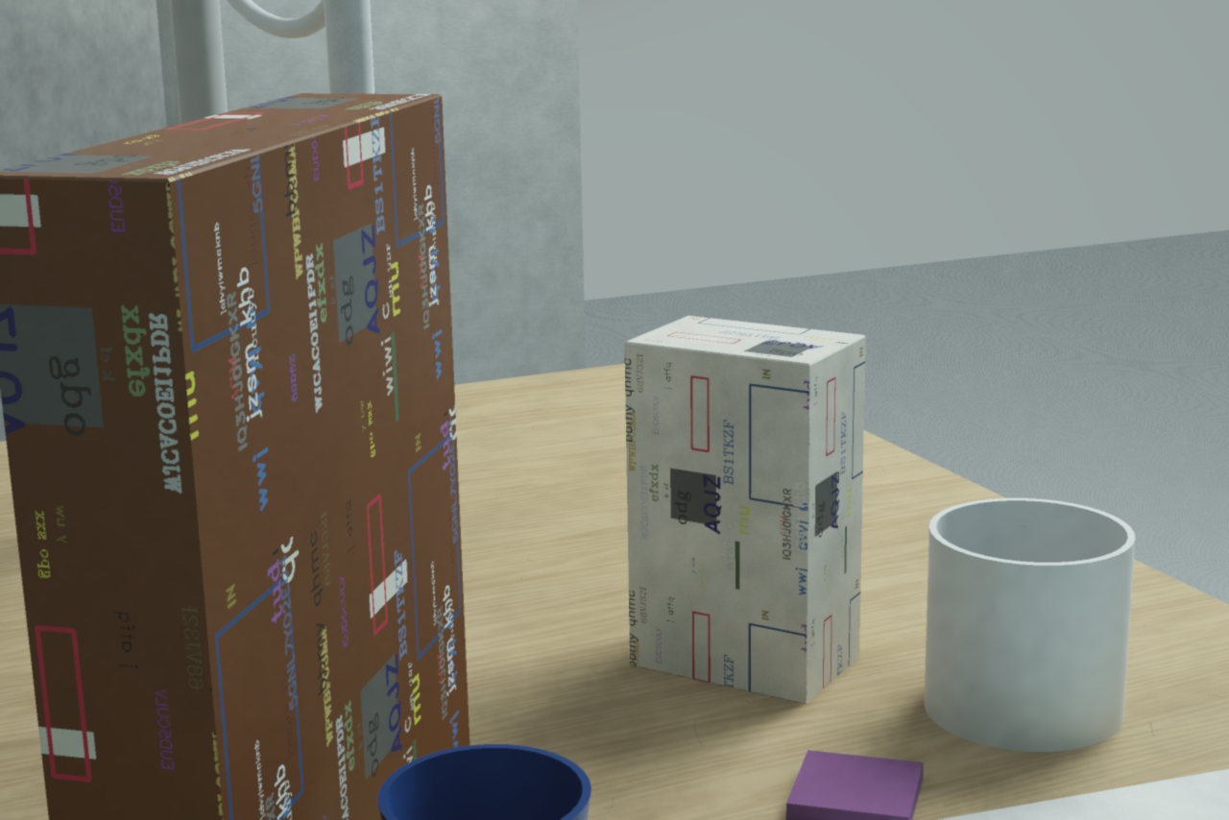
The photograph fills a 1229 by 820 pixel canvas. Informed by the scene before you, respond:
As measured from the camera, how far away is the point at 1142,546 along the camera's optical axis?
11.023 ft

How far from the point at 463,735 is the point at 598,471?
0.474 m

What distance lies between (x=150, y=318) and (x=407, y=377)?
0.178 m

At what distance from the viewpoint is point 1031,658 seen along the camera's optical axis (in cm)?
79.4

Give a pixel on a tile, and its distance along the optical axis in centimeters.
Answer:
(855, 788), 75.7 centimeters

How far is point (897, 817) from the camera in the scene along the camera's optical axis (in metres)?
0.734

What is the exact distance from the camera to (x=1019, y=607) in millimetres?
789

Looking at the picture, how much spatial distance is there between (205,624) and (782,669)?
1.305ft

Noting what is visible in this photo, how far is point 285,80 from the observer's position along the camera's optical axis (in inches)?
112.79

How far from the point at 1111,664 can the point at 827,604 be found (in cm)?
13.4

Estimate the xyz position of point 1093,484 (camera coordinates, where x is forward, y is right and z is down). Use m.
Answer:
(3.720, 0.979, 0.152)

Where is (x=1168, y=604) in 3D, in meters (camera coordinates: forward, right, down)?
(0.969, 0.295, 0.104)

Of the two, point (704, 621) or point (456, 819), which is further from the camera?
point (704, 621)

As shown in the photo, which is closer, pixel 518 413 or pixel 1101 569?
pixel 1101 569

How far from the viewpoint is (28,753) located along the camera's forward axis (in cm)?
82.2

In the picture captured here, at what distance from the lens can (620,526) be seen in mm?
1106

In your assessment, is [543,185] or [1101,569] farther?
[543,185]

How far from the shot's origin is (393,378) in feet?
2.138
